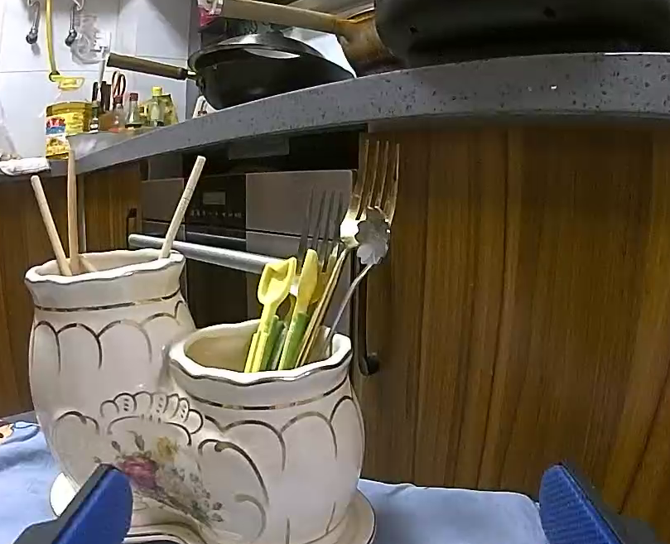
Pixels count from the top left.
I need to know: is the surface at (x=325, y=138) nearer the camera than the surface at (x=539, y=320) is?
no
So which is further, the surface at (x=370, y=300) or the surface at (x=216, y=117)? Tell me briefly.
The surface at (x=216, y=117) lies farther out.
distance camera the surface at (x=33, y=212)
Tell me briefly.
Its depth is about 119 cm.
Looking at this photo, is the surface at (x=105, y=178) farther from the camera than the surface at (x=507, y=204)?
yes
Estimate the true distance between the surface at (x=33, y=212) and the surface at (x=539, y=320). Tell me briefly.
Around 127 cm.
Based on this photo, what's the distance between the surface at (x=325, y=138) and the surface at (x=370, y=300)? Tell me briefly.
The distance is about 24 cm.
